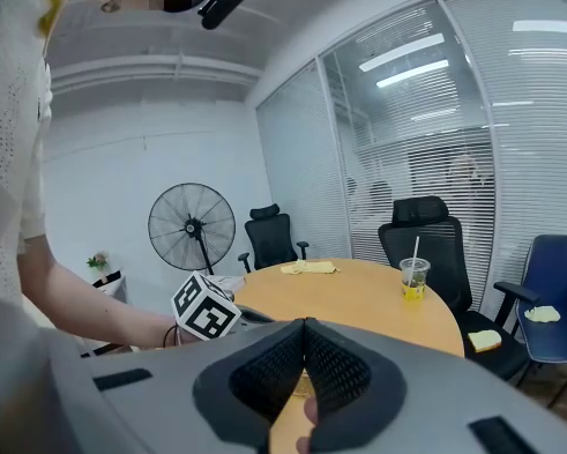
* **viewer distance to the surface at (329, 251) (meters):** 1.66
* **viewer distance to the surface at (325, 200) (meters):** 1.55
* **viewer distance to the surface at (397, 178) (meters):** 1.02
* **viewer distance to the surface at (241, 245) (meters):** 2.10
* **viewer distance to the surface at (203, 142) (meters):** 1.89
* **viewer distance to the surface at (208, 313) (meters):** 0.22
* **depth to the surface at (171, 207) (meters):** 1.39
